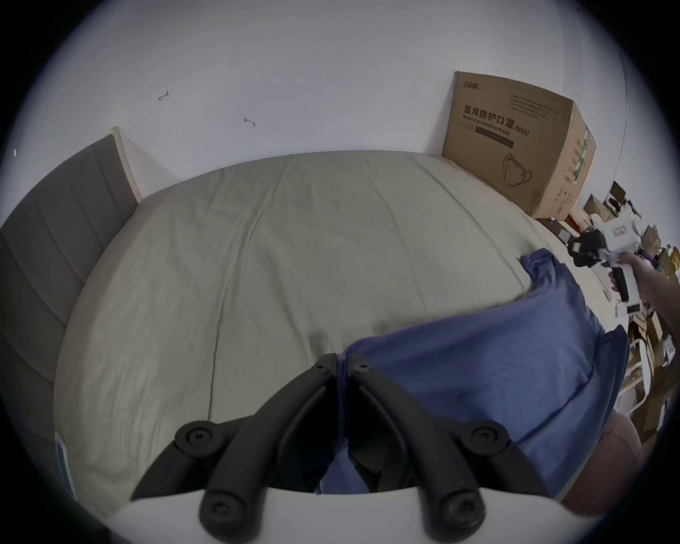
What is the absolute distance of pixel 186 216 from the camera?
40.4 cm

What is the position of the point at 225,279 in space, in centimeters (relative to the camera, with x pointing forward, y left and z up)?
(27.0, 17.2, -1.0)

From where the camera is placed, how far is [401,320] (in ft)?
0.760

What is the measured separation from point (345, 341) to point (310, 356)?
0.042 metres

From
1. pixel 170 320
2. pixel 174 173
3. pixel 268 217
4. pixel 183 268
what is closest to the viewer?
pixel 170 320

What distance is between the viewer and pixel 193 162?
0.598 metres

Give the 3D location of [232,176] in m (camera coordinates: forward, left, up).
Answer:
(0.568, 0.364, 0.324)

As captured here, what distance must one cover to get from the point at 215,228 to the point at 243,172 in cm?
34.5

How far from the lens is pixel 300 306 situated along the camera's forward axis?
243 millimetres

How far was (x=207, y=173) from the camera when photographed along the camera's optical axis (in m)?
0.630

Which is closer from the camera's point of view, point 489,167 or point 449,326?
point 449,326

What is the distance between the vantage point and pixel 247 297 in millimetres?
250

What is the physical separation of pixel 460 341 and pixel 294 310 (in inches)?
7.75

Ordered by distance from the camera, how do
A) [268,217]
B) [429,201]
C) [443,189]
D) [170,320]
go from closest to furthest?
1. [170,320]
2. [268,217]
3. [429,201]
4. [443,189]

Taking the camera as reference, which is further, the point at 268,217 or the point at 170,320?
the point at 268,217

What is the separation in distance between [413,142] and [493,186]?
42.9 cm

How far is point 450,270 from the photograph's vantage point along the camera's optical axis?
11.41 inches

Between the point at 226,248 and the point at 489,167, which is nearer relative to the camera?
the point at 226,248

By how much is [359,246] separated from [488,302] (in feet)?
0.732

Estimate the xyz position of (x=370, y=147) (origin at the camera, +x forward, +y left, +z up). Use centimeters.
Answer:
(78.2, -13.6, 56.0)

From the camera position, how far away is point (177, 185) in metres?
0.591

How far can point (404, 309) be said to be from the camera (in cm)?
24.2

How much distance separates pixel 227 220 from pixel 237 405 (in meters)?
0.357
